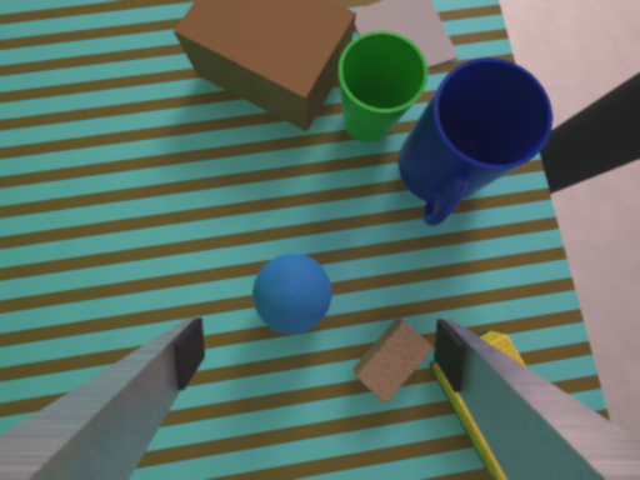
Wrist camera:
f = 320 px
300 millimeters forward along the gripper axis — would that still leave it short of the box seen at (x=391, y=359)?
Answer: nope
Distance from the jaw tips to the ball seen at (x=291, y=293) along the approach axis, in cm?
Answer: 10.4 centimeters
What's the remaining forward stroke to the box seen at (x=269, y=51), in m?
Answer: 0.182 meters
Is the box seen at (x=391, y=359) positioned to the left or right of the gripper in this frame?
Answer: right
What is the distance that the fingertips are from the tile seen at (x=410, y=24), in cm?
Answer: 36.1 centimeters
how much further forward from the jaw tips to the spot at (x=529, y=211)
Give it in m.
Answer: 0.198 meters
